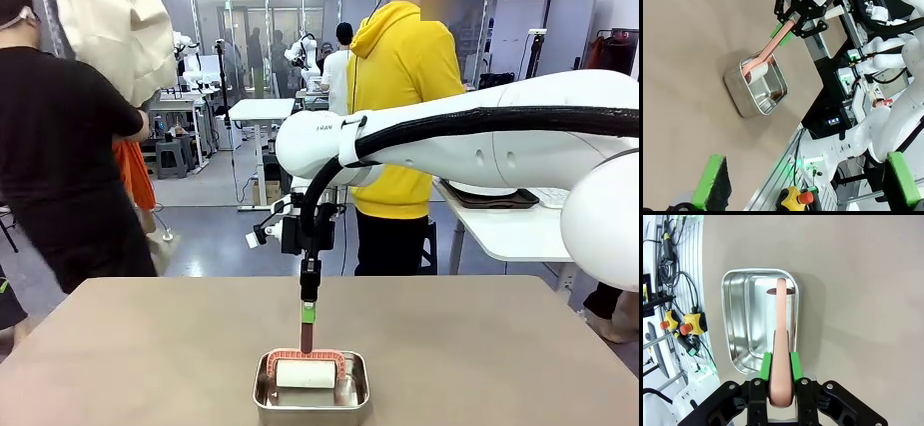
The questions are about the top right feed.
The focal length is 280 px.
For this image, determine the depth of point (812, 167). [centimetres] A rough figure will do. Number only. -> 109
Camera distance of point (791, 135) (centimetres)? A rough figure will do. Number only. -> 78
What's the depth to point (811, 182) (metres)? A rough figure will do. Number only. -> 1.06
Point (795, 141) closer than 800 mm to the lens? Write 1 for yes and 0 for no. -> 0
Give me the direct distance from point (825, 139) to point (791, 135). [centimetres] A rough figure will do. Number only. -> 35
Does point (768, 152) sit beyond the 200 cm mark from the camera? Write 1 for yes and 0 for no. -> 0
